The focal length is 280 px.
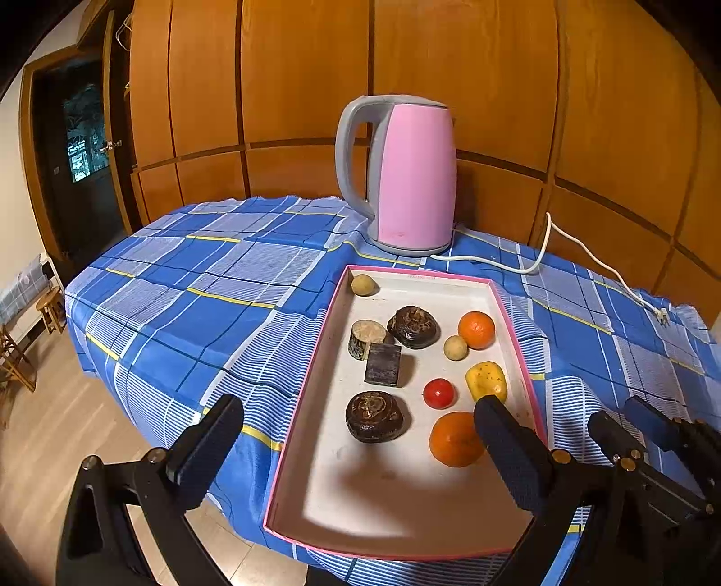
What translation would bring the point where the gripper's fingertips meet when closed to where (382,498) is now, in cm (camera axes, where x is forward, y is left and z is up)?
(3.2, -1.7, -9.4)

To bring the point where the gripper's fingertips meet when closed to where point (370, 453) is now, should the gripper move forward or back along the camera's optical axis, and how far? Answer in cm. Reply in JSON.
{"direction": "forward", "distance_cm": 6.1}

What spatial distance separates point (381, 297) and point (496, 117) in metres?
0.43

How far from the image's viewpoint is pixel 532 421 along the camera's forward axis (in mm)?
182

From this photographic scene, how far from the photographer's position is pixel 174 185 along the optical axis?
81.8 cm

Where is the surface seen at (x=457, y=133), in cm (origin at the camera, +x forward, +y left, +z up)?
(43.9, -19.6, 35.8)

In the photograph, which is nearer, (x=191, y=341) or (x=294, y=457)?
(x=294, y=457)

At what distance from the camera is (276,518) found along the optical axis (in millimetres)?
140

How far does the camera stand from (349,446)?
196mm

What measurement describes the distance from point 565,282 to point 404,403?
401 millimetres

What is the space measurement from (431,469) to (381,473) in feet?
0.13

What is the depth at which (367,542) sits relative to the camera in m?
0.14

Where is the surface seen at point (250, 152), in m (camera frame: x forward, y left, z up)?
(0.641, 0.304, 0.456)

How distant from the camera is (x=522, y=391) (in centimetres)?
21.0

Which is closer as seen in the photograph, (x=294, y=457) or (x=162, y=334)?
(x=294, y=457)

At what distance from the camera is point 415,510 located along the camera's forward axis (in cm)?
15.5

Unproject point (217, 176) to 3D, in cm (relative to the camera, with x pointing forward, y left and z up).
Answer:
(72.5, 45.2, 44.1)

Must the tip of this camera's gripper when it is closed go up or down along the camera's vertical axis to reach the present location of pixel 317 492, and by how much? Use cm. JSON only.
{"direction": "down", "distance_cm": 9.2}

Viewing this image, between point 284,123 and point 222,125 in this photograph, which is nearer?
point 284,123

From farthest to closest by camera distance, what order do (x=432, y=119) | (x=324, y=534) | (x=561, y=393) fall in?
(x=432, y=119) → (x=561, y=393) → (x=324, y=534)

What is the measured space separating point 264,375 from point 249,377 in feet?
0.05

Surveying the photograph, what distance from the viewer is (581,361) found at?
26.0 cm

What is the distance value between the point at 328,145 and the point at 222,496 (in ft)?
2.22

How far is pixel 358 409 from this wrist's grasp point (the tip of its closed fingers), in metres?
0.07

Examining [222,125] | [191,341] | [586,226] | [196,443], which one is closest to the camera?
[196,443]

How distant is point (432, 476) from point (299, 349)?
17.4cm

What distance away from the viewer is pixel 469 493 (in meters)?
0.16
